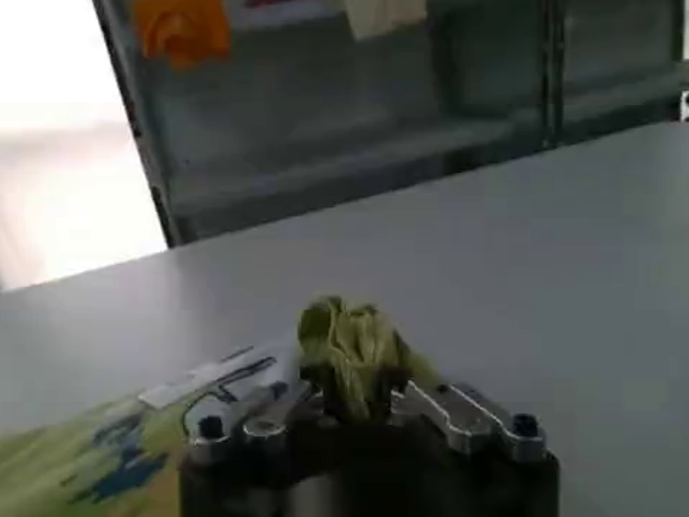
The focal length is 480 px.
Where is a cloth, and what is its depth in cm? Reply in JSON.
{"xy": [180, 18], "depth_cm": 95.4}
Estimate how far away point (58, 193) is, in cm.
156.4
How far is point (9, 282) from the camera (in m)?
1.625
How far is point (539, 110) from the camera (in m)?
1.190
